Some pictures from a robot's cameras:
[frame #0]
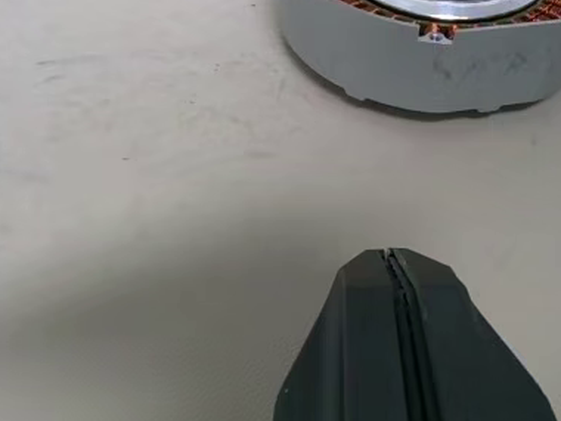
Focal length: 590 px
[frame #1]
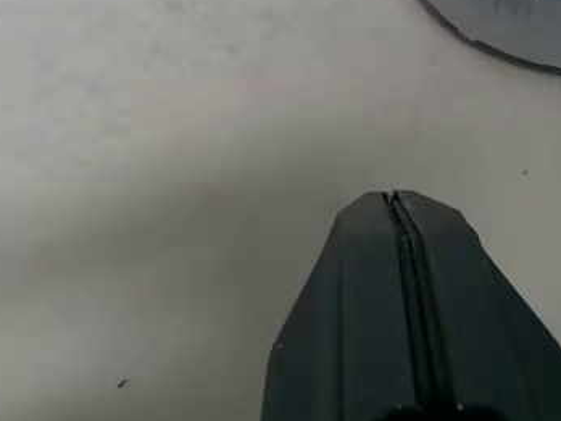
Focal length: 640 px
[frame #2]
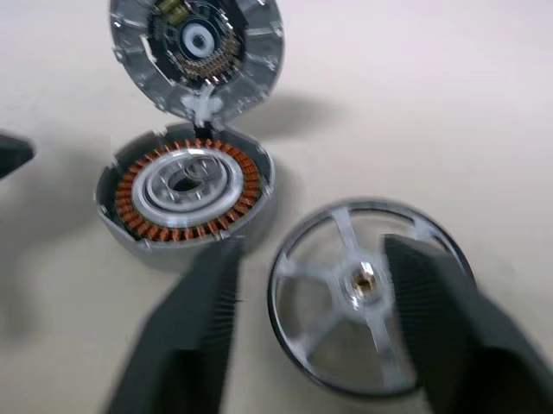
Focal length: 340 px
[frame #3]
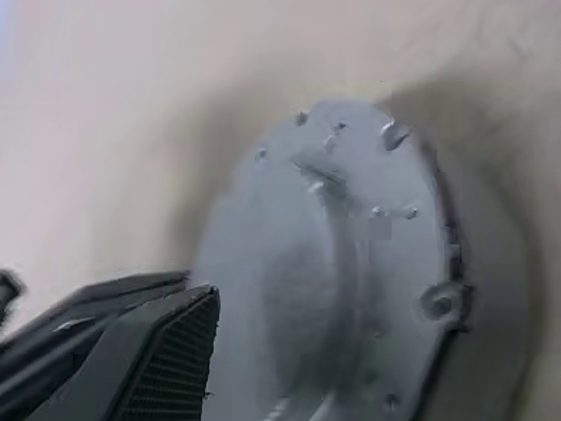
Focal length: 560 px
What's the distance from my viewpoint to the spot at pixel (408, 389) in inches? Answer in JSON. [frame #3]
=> {"value_in": 3.4}
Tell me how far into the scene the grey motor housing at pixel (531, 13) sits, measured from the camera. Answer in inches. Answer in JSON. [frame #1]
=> {"value_in": 5.6}
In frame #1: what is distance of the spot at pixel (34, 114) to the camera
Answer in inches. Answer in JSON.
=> {"value_in": 6.2}
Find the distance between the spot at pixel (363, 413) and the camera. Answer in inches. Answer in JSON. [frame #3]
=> {"value_in": 3.5}
